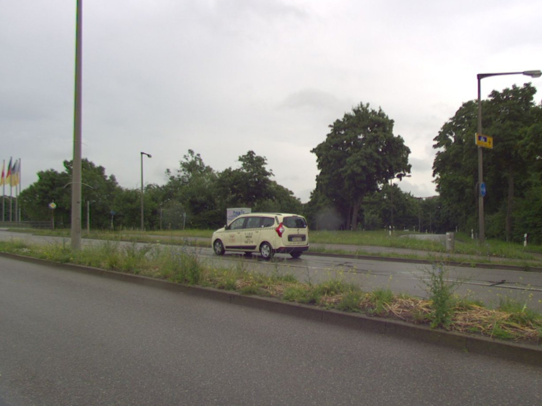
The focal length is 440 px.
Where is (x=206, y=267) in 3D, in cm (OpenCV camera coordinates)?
(-122, 121, 870)

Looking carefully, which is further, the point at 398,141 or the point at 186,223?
the point at 186,223

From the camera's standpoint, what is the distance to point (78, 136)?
582 inches

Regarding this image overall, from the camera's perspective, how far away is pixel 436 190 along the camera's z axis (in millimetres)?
68529

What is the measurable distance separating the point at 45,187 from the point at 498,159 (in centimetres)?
5666

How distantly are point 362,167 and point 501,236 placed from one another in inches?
542

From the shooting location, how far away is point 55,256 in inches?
549

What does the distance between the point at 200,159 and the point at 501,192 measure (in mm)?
49741

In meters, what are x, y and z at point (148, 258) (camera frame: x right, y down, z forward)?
(-3.04, 1.35, 11.46)

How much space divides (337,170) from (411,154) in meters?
8.12

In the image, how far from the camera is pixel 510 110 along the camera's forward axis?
3099 centimetres

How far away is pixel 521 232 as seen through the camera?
101ft

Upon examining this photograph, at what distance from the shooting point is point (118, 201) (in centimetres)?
5769

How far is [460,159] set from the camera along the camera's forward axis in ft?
133

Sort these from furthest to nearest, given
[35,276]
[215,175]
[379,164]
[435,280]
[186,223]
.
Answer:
[215,175] → [186,223] → [379,164] → [35,276] → [435,280]

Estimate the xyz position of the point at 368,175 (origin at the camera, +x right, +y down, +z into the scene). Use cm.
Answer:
(951, -263, 4209)

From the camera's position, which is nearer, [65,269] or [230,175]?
[65,269]

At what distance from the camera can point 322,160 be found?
156ft

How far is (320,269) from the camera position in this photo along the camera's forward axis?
13.4 metres

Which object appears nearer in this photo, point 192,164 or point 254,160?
point 254,160

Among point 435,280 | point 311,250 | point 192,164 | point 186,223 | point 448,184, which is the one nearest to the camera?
point 435,280

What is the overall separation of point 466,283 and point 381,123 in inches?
1464

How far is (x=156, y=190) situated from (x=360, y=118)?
36.8 meters
